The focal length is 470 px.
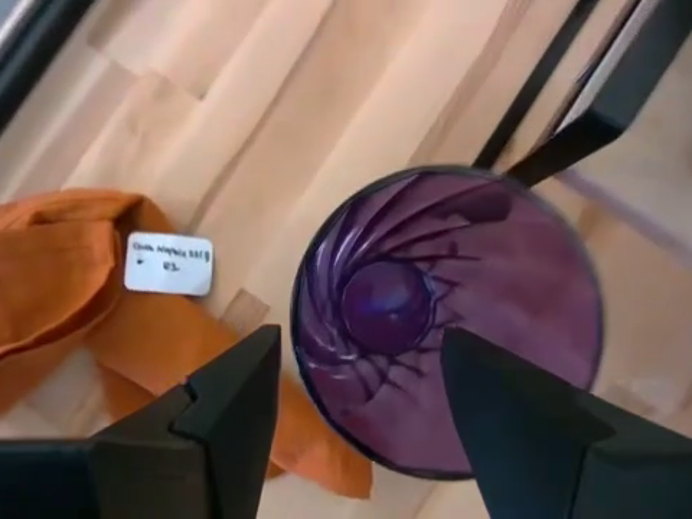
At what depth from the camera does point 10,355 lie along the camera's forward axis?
0.23m

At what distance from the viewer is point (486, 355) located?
88mm

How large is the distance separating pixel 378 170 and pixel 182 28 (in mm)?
160

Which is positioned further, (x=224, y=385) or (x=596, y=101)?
(x=596, y=101)

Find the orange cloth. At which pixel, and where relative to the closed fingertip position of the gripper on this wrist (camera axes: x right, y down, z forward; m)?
(29, 303), offset (-0.179, 0.004, 0.137)

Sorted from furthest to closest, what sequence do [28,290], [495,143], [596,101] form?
[495,143], [28,290], [596,101]

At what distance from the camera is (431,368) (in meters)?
0.14

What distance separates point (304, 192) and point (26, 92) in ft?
0.63

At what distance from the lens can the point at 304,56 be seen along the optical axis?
306mm

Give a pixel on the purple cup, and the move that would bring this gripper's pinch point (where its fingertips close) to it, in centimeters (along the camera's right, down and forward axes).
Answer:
[447,310], offset (2.7, -0.5, 3.6)

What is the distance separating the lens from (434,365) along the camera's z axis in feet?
0.47

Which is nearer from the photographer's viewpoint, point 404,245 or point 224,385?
point 224,385

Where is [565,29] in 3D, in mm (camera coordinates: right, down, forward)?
(145, -152, 315)

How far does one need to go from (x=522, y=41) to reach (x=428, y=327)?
253 millimetres

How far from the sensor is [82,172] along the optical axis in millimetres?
293

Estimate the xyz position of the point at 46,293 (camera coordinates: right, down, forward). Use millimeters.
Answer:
(-166, 19, 248)

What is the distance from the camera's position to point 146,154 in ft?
0.97

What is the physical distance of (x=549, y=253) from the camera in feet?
0.47

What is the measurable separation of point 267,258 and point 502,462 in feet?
0.76
